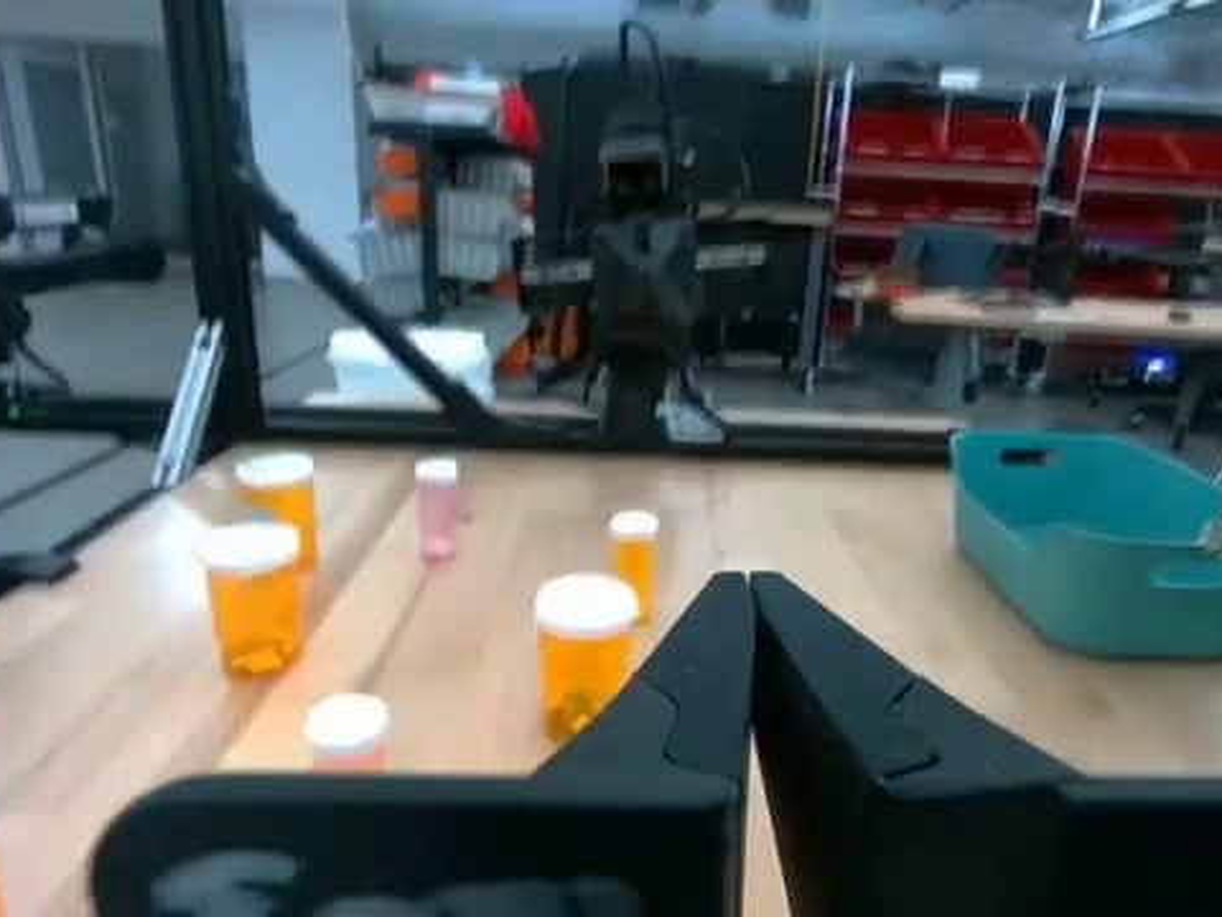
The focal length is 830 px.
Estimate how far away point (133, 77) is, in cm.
310.3
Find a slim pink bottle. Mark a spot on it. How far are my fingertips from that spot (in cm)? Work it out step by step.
Where the fingertips would meet: at (744, 602), depth ~ 10.9 cm
Slim pink bottle: at (436, 469), depth ~ 53.8 cm
Ahead = object depth - fingertip depth = 53.8 - 10.9 = 42.9 cm
Right of the fingertips ~ -15.9 cm
Down from the fingertips ~ -1.3 cm
Distance = sqrt(ahead**2 + right**2 + down**2) = sqrt(42.9**2 + (-15.9)**2 + (-1.3)**2) = 45.8 cm
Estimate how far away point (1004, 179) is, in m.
3.736
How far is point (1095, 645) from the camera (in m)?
0.463
